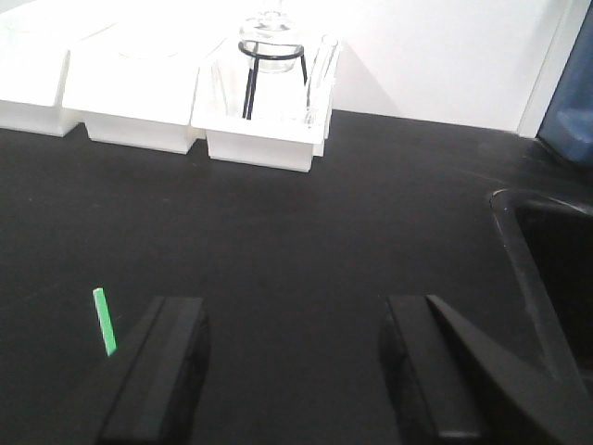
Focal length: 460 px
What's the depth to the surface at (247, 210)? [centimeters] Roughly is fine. 50 centimeters
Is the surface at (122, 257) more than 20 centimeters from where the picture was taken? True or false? True
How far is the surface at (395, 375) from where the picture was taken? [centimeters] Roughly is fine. 10 centimeters
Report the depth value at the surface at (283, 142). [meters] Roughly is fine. 0.54 meters
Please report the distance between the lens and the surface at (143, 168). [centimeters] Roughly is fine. 55 centimeters
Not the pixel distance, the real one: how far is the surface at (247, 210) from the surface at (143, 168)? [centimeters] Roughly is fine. 15 centimeters
